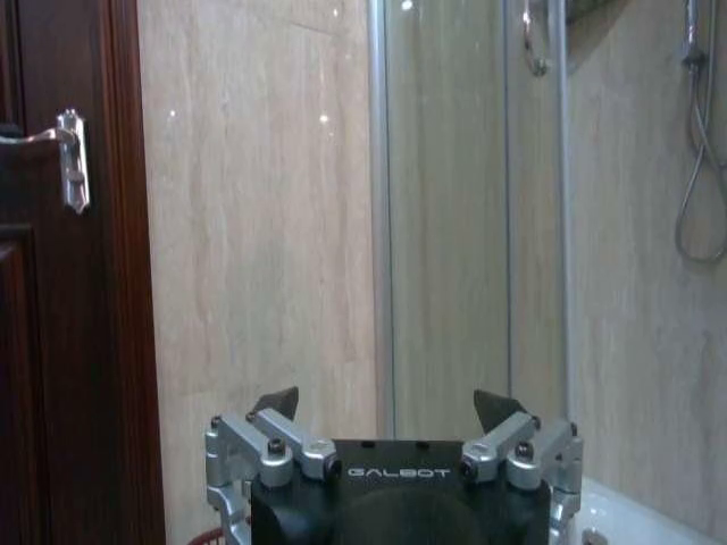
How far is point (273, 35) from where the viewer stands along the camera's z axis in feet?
2.692

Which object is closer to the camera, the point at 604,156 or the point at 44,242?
the point at 44,242

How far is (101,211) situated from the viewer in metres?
0.745

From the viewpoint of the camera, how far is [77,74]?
73.0 centimetres

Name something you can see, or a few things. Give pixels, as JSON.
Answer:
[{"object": "hamper", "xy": [207, 538]}]

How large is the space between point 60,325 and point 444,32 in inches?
35.13

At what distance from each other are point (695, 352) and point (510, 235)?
875 millimetres

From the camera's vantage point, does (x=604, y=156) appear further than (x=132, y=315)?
Yes

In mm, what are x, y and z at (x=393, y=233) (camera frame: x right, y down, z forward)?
(67, -80, 937)

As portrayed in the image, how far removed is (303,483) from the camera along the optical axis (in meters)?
0.131

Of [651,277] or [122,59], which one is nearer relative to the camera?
[122,59]

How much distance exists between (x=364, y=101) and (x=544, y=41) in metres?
0.451

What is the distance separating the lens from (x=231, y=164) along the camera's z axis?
2.569 feet

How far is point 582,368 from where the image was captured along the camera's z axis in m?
1.309

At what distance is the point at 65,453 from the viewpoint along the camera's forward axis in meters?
0.743

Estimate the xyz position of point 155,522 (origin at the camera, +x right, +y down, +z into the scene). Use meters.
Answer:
(-0.410, 0.359, 0.715)

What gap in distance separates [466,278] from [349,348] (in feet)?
1.107

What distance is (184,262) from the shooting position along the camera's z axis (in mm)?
744
